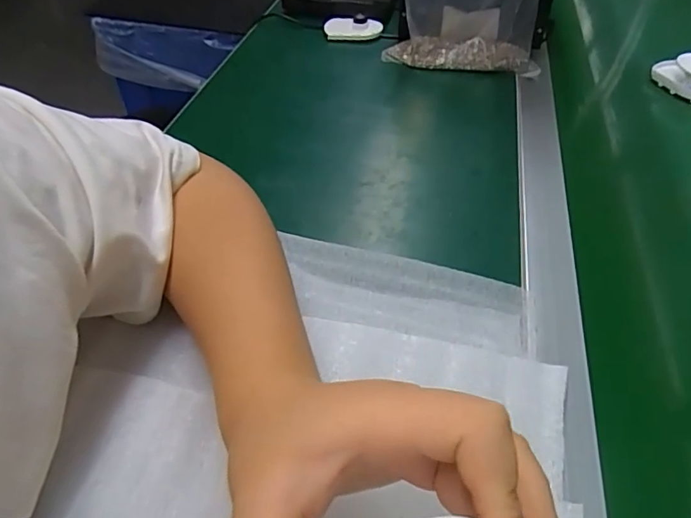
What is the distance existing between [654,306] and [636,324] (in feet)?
0.37

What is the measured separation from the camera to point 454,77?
0.58 metres

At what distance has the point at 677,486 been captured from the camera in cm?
65.9

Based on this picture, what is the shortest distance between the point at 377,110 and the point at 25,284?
0.39m

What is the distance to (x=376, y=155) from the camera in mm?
474

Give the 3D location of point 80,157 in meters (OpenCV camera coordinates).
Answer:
(-0.136, -0.053, 0.261)

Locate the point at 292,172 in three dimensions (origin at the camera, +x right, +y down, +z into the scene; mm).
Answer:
(-48, -81, 463)

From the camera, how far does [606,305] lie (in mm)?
1753

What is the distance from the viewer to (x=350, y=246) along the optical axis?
0.39 meters

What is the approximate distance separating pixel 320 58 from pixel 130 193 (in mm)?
414

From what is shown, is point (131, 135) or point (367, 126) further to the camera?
point (367, 126)

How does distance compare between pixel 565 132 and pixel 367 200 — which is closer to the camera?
pixel 367 200

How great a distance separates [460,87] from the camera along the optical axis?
0.58 meters

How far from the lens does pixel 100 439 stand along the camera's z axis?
282 mm

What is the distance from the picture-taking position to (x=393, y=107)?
0.54 metres

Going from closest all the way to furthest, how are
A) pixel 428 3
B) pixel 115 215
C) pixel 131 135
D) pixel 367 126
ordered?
pixel 115 215 → pixel 131 135 → pixel 367 126 → pixel 428 3

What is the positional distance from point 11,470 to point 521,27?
1.963 ft

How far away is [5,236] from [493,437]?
0.21 metres

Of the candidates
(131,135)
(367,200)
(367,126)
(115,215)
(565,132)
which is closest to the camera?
(115,215)

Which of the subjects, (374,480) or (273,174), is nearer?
(374,480)

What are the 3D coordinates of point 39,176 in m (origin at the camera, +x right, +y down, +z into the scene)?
(-0.142, -0.039, 0.237)

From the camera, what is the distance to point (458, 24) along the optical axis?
576 millimetres

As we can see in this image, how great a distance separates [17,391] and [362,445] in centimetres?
15.5
